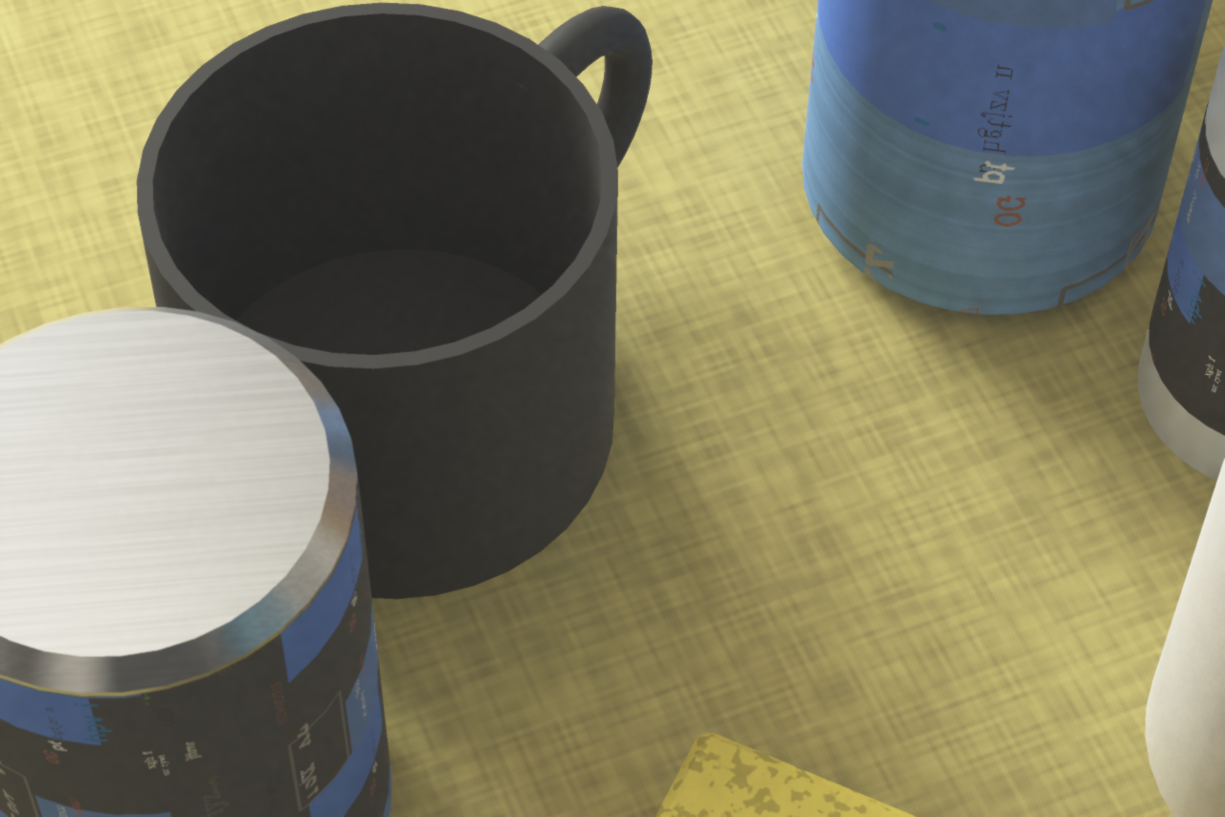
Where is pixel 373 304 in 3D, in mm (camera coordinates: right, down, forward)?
(-51, -22, 596)

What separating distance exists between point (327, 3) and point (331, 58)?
10.3cm

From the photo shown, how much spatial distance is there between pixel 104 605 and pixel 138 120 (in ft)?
0.75

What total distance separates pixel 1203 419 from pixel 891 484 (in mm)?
64

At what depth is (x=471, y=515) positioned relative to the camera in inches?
21.24

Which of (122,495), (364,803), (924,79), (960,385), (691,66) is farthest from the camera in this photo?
(691,66)

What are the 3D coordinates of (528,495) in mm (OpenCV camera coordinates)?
(-16, 17, 546)

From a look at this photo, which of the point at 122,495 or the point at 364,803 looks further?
the point at 364,803

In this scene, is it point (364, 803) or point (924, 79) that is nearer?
point (364, 803)

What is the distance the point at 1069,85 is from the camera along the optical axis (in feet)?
1.76

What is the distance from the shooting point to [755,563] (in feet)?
1.85

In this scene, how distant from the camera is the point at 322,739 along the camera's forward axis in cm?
46.5

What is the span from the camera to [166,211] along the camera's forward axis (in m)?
0.54

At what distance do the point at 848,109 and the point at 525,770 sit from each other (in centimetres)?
14.9

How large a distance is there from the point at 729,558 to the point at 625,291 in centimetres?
7.1

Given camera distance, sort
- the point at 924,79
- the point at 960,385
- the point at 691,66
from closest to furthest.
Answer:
the point at 924,79 < the point at 960,385 < the point at 691,66

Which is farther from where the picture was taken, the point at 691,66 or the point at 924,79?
the point at 691,66

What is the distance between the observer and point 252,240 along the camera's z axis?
58.2 cm

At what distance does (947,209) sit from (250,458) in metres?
0.18

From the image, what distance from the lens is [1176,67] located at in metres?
0.55

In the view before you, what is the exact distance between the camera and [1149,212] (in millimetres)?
593

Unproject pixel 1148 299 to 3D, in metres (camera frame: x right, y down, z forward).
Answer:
(0.115, -0.023, 0.604)

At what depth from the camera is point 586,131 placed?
0.54m
